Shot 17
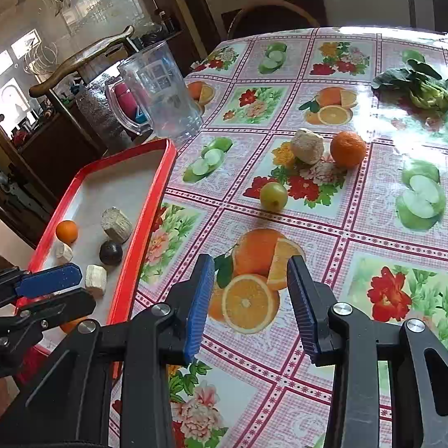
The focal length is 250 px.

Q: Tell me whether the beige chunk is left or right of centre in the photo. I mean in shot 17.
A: right
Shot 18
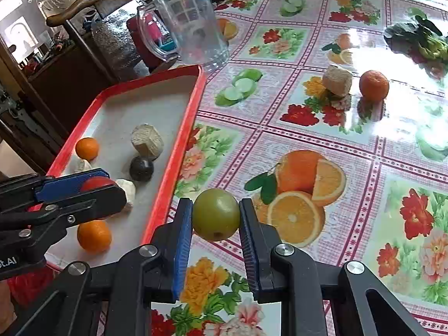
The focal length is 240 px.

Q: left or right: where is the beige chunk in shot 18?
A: left
